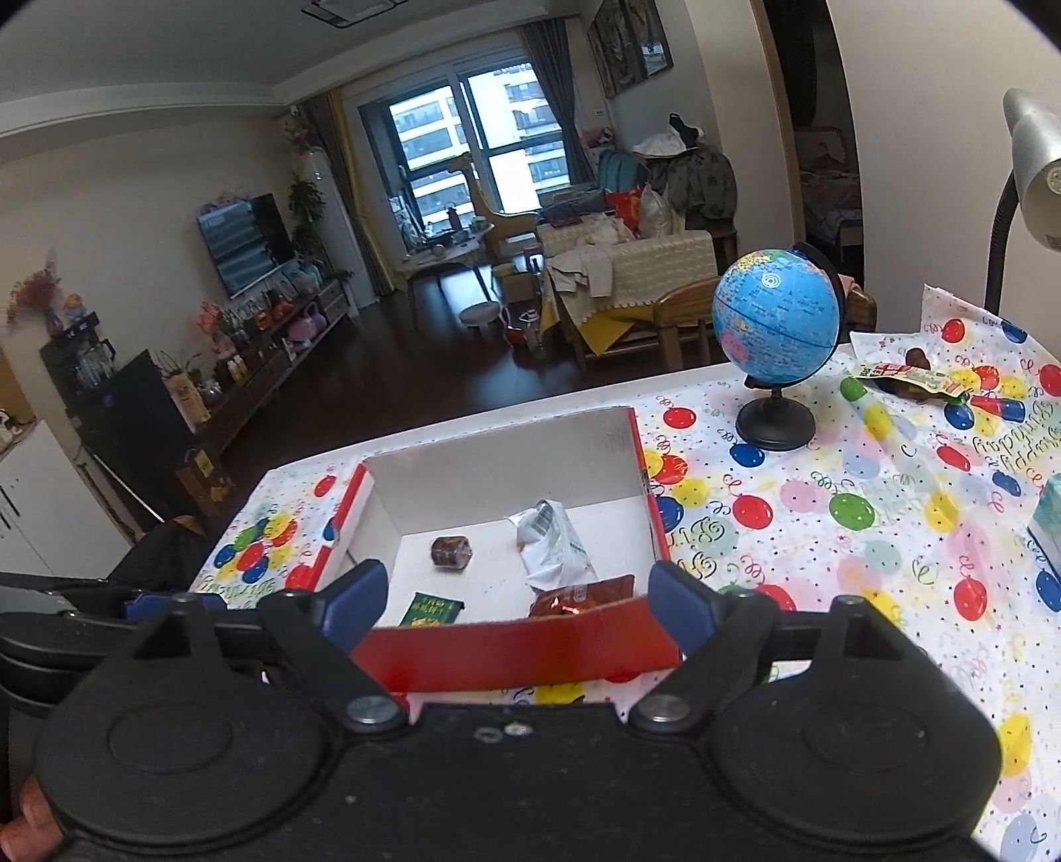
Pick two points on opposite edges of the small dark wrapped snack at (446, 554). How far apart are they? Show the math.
Real size ≈ 4.2 cm
Endpoints: (430, 554), (472, 554)
Size in pixels = 472 - 430 = 42 px
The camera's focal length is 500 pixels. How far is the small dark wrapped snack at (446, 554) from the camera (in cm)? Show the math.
Depth = focal length × real size / size in pixels = 500 × 4.2 / 42 = 50.0 cm
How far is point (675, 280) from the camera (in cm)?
189.7
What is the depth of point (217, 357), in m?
2.830
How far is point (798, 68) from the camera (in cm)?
313.5
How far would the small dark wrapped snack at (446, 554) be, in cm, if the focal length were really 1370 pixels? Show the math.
Depth = focal length × real size / size in pixels = 1370 × 4.2 / 42 = 137.0 cm
